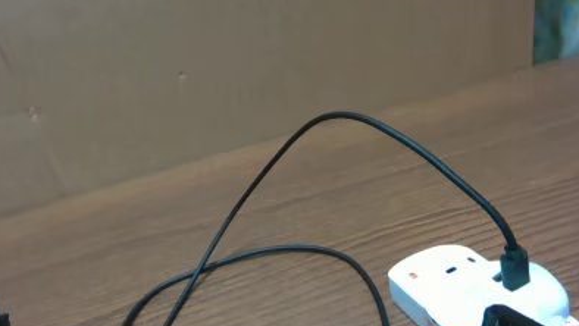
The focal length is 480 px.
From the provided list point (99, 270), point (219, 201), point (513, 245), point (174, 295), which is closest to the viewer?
point (513, 245)

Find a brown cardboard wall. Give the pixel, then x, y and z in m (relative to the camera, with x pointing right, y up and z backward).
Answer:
[150,27], at (-0.168, 0.164, -0.562)

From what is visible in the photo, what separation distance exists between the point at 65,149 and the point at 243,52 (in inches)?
10.28

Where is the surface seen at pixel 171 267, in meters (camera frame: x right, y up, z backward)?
(-0.110, -0.098, -0.436)

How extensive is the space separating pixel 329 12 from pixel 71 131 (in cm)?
36.2

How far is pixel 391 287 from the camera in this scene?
0.345m

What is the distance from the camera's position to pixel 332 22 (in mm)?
609

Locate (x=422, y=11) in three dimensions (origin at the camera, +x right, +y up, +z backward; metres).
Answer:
(0.170, 0.197, -0.630)

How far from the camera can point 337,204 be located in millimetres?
482

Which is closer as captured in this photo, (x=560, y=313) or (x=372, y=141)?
(x=560, y=313)

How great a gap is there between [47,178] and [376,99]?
1.486ft

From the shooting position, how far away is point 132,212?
54.6cm

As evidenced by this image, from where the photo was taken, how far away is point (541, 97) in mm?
611

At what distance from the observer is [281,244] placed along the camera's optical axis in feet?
1.440

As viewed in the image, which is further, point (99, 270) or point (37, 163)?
point (37, 163)

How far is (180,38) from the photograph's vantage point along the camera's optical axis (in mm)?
575

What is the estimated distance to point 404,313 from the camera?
34.2cm

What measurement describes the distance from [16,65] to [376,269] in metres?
0.472
